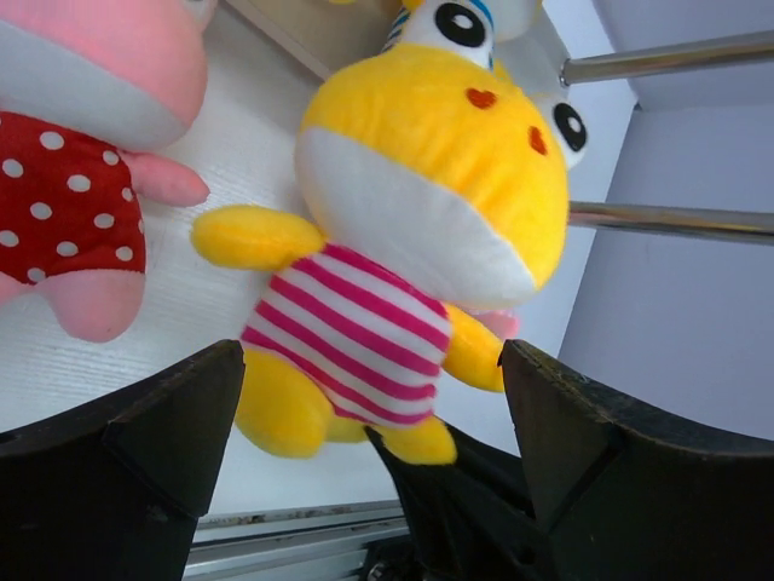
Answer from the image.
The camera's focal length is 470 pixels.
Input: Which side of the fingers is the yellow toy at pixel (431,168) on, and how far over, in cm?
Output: right 2.0 cm
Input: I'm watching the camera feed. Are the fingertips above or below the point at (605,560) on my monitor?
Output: above
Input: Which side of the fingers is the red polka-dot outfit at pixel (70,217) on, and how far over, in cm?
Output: left 13.9 cm
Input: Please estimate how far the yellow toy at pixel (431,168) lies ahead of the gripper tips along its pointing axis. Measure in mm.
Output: about 54 mm
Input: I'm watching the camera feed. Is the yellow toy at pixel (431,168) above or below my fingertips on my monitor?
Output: above
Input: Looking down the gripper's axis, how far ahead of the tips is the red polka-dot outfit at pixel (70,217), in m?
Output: about 0.081 m
